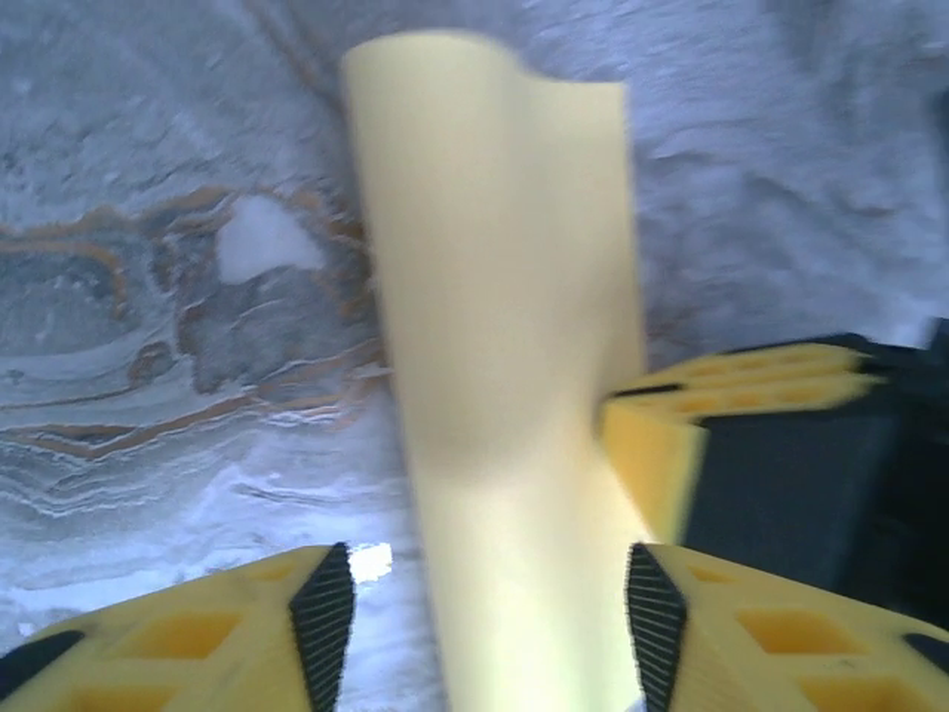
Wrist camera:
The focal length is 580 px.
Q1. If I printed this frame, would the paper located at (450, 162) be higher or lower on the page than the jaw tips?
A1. Higher

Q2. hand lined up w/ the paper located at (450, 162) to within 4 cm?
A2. No

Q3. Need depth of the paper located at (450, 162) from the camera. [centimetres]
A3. 13 cm

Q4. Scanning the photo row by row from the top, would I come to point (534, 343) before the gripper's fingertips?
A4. Yes

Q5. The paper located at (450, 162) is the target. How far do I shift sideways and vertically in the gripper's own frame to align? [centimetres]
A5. 1 cm left, 5 cm up

